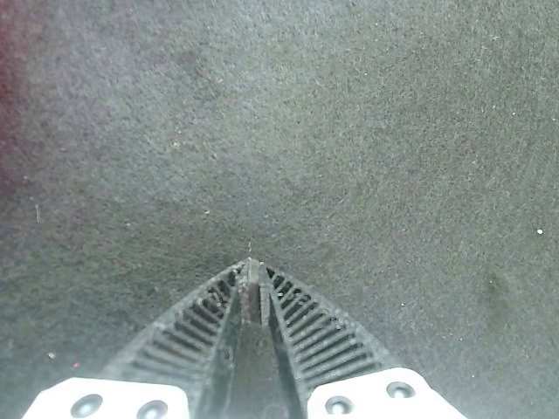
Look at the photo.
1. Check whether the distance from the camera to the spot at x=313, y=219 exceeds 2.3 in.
Yep
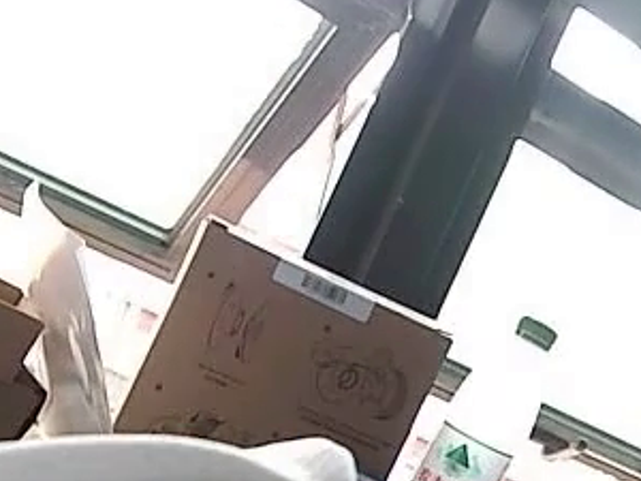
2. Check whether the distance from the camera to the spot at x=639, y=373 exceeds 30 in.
Yep
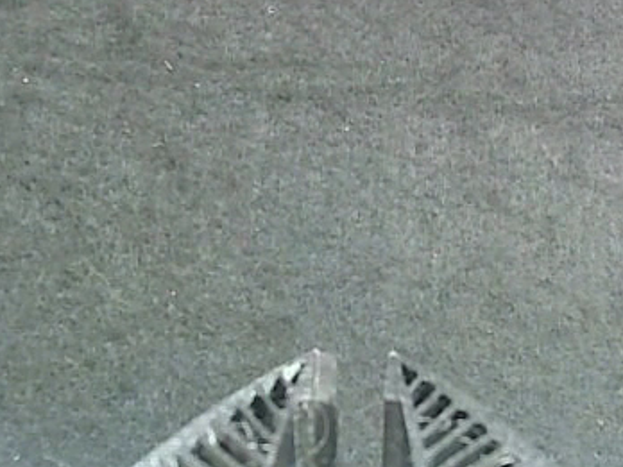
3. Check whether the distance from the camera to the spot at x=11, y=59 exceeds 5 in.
Yep
